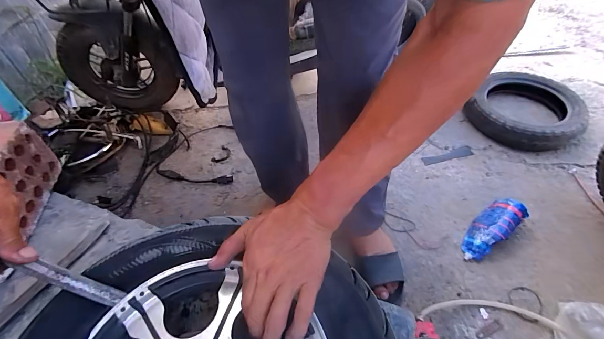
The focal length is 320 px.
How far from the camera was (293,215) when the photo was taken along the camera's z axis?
1.177ft

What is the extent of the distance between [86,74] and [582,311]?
1616mm

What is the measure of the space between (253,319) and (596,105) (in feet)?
5.151

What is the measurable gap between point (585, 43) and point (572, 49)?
3.49 inches

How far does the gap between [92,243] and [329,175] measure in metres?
0.385

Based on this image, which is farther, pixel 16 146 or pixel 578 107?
pixel 578 107

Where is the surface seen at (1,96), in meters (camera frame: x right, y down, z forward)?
(-0.624, -0.151, 0.661)

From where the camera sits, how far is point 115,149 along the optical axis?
114.2 cm

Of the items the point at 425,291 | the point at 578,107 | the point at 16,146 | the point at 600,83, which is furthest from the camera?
the point at 600,83

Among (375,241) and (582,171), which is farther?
(582,171)

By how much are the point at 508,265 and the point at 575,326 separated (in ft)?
0.569

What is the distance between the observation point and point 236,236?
1.221 feet

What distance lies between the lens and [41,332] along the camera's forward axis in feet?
1.059

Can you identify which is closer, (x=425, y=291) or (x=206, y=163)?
(x=425, y=291)

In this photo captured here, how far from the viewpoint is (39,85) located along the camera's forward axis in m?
1.275

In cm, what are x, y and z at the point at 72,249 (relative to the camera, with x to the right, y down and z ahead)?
(-33.8, 11.8, 46.8)

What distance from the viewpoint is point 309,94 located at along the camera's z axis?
4.441 feet

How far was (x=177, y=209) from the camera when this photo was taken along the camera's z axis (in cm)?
99.4

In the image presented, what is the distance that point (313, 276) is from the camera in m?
0.333

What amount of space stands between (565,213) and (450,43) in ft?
3.241

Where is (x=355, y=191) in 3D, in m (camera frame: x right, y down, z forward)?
(0.058, 0.024, 0.343)

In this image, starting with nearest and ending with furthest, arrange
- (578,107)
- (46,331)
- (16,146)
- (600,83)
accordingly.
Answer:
(46,331), (16,146), (578,107), (600,83)

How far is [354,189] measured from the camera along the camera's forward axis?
1.123 feet
